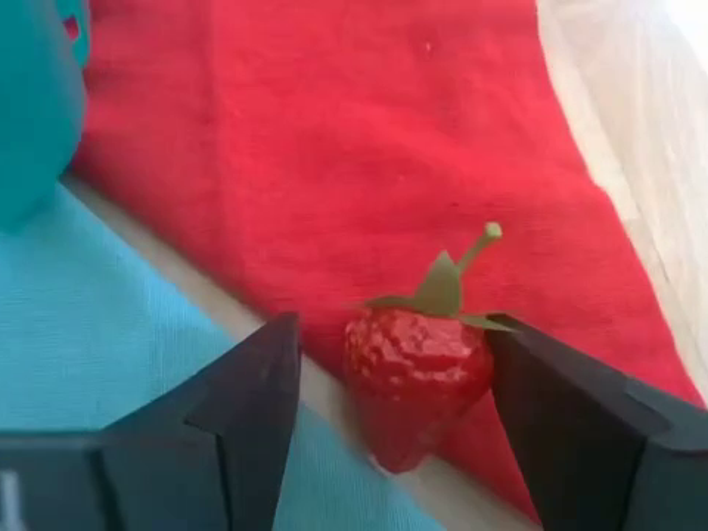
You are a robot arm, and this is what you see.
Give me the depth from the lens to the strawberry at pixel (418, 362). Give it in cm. 9.3 cm
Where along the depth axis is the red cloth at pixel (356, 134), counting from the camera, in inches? 5.5 in
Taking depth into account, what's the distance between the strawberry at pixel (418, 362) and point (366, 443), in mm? 28 mm
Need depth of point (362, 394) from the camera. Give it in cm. 9.9 cm
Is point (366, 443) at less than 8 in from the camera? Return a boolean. true
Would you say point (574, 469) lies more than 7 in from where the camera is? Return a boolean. false
